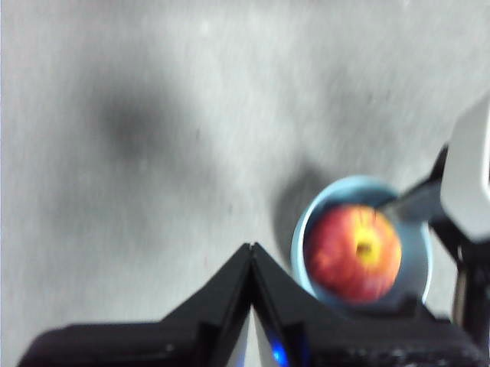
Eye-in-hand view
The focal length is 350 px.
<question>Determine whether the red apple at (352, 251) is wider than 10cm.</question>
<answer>no</answer>
